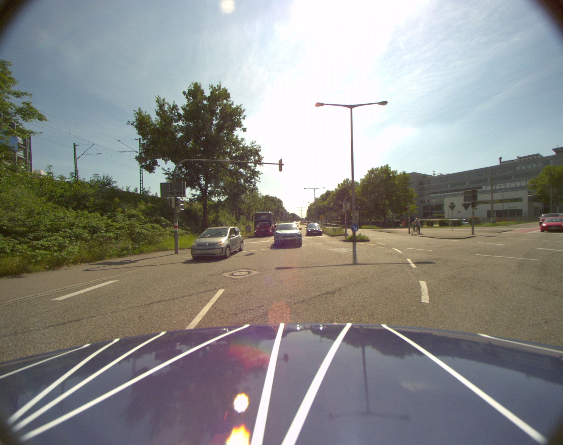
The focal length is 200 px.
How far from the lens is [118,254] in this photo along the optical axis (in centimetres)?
1026

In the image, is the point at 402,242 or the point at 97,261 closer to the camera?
the point at 97,261

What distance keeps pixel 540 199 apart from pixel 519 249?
321ft

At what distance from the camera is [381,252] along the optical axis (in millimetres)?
10148

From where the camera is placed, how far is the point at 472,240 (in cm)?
1544

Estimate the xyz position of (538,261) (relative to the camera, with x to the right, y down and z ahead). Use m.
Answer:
(9.28, 1.33, 7.17)

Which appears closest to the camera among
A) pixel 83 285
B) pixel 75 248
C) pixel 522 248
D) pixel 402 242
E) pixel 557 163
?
pixel 83 285

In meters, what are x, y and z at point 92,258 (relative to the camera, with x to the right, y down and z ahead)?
(-8.69, 1.54, 9.05)

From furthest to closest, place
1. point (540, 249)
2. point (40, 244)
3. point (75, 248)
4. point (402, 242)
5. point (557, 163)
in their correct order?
point (557, 163) > point (402, 242) > point (540, 249) > point (75, 248) > point (40, 244)

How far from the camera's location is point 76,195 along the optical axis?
12.8m

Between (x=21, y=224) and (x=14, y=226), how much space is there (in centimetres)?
17

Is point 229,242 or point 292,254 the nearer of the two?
point 229,242

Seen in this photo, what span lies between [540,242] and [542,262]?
368 inches

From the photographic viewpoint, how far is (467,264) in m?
7.05

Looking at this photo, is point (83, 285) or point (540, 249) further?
point (540, 249)

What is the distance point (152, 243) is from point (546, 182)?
10965 centimetres

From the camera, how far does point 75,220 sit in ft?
33.8

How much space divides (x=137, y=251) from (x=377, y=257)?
1281 centimetres

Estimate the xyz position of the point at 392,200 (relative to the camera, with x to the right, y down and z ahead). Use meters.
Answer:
(26.08, -5.65, 46.83)

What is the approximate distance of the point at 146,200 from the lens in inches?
762

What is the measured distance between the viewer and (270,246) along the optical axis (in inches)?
548

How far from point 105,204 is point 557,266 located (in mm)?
22451

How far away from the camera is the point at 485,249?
1029cm
